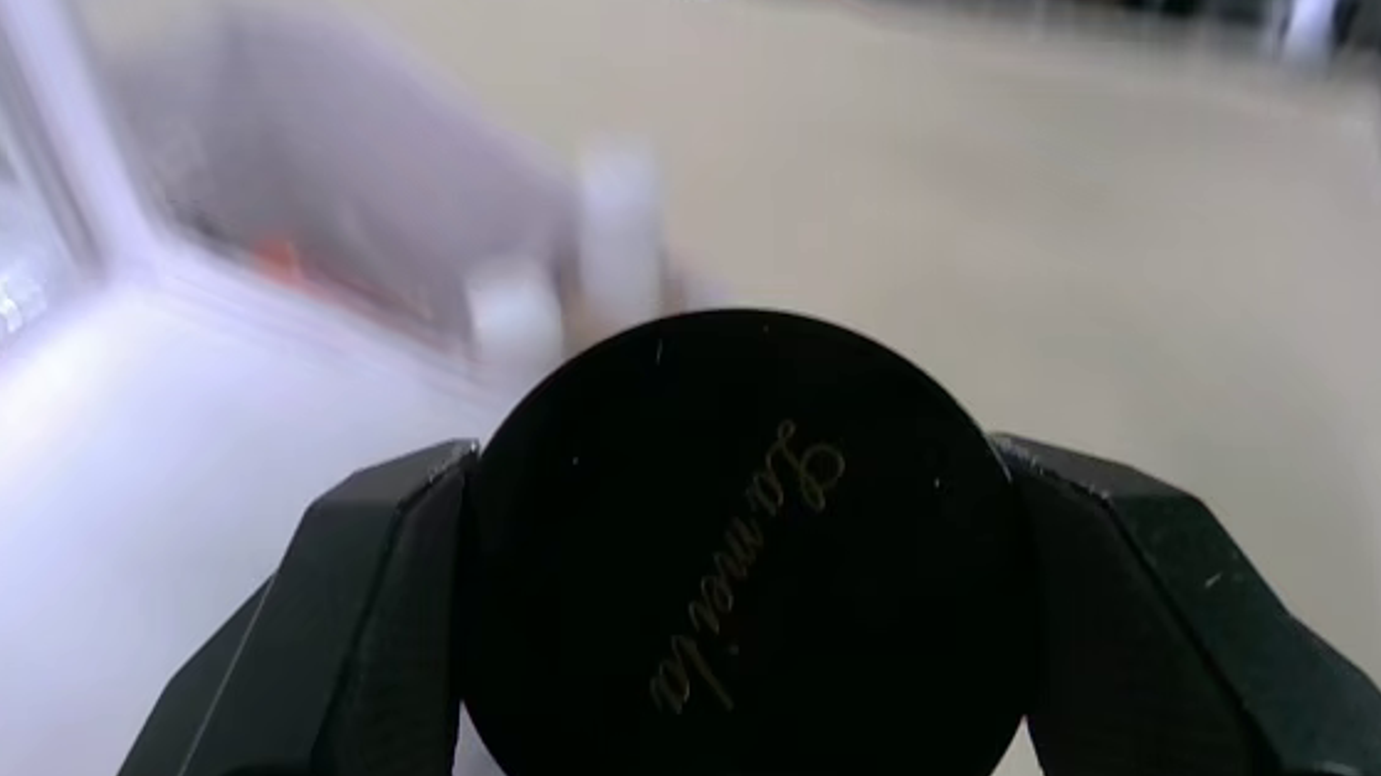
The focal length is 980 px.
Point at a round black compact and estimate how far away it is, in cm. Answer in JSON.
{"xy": [747, 633], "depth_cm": 8.2}
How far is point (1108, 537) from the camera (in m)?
0.071
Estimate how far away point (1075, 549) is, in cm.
7.7
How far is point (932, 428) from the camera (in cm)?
8.5
